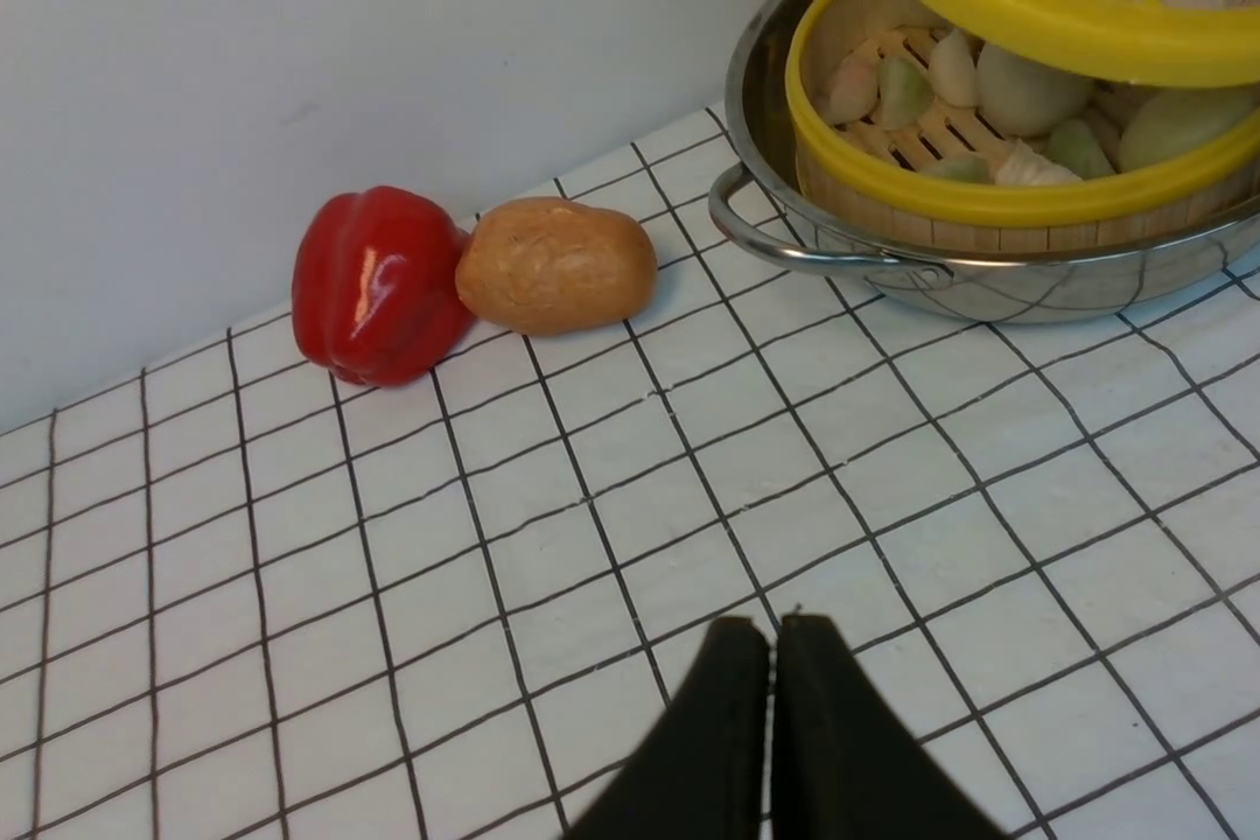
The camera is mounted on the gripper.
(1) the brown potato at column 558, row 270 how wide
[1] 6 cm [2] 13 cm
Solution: 1
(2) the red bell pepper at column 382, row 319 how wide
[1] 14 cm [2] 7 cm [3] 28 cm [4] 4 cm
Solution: 2
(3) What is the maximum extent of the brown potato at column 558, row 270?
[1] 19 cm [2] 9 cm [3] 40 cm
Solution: 2
